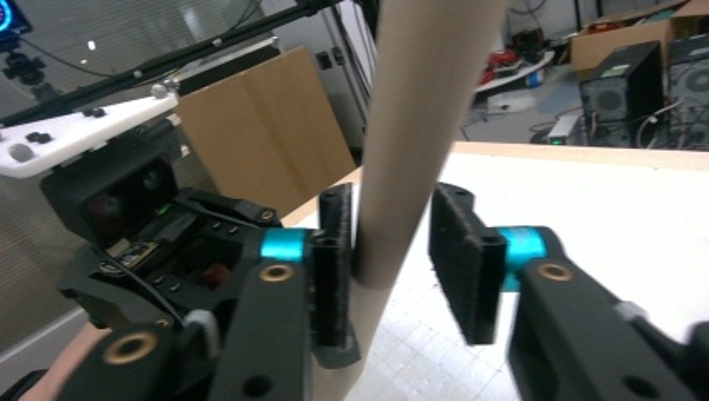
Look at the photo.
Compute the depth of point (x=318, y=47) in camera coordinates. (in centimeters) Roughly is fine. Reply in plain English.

The depth of point (x=318, y=47) is 229 centimeters.

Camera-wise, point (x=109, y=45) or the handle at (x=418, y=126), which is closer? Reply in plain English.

Between point (x=109, y=45) and the handle at (x=418, y=126), the lens is nearest to the handle at (x=418, y=126).

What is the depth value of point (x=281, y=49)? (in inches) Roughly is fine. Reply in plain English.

The camera is separated from point (x=281, y=49) by 87 inches.

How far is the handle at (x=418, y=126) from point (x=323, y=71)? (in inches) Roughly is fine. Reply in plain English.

The straight-line distance between the handle at (x=418, y=126) and point (x=323, y=71) is 98 inches.

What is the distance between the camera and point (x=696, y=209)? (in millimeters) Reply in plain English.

In this image, the depth of point (x=696, y=209) is roughly 308 millimeters.

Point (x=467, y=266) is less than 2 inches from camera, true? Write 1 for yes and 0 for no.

0

